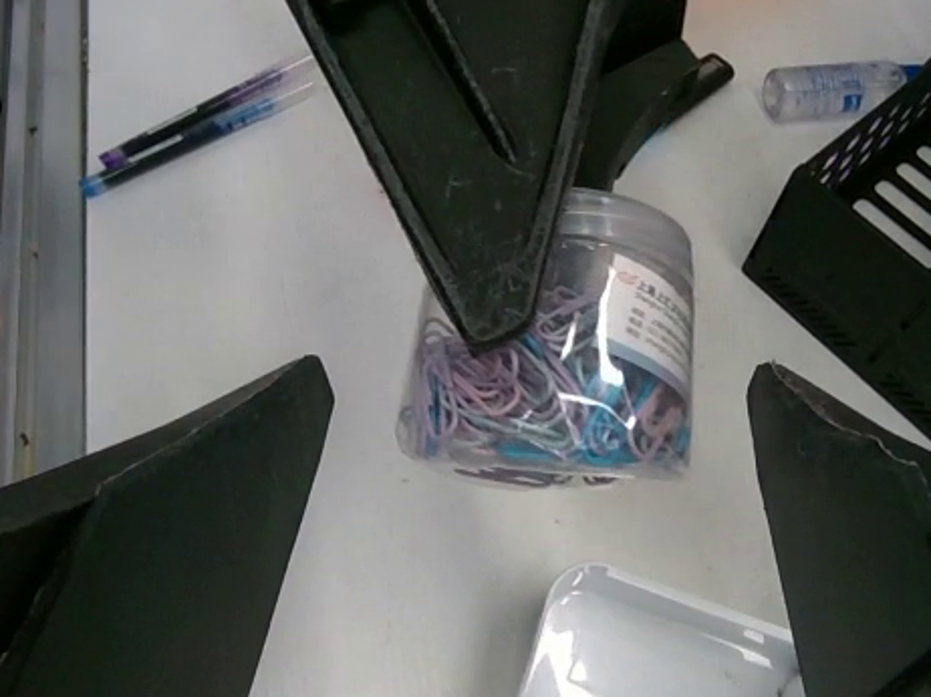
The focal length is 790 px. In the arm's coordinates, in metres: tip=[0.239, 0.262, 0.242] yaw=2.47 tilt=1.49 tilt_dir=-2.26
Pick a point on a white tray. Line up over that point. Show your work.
White tray: pixel (643, 673)
Where the gripper would land: (537, 381)
Gap right in the image ≈ 0.066 m
Gap up in the image ≈ -0.017 m
Image right, in the arm's axes = (cos(yaw), sin(yaw)) = (cos(2.47), sin(2.47)) = (-0.783, 0.622)
Image up, in the arm's axes = (-sin(yaw), cos(yaw)) = (-0.622, -0.783)
Move = gap right × image right + gap up × image up = 0.066 × (-0.783, 0.622) + (-0.017) × (-0.622, -0.783) = (-0.041, 0.054) m
New position = tip + move = (0.239, 0.262) + (-0.041, 0.054) = (0.198, 0.316) m
Distance to move = √((-0.041)² + 0.054²) = 0.068 m
Lined up before the move (within 0.02 m)? 0.068 ≥ 0.02, so no
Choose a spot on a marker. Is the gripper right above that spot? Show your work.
Marker: pixel (214, 129)
Where the gripper would land: (537, 381)
Gap right in the image ≈ -0.172 m
Gap up in the image ≈ 0.257 m
Image right, in the arm's axes = (cos(yaw), sin(yaw)) = (cos(2.47), sin(2.47)) = (-0.783, 0.622)
Image up, in the arm's axes = (-sin(yaw), cos(yaw)) = (-0.622, -0.783)
Move = gap right × image right + gap up × image up = -0.172 × (-0.783, 0.622) + 0.257 × (-0.622, -0.783) = (-0.025, -0.308) m
New position = tip + move = (0.239, 0.262) + (-0.025, -0.308) = (0.214, -0.046) m
Distance to move = √((-0.025)² + (-0.308)²) = 0.309 m
Lined up (within 0.02 m)? 0.309 ≥ 0.02, so no
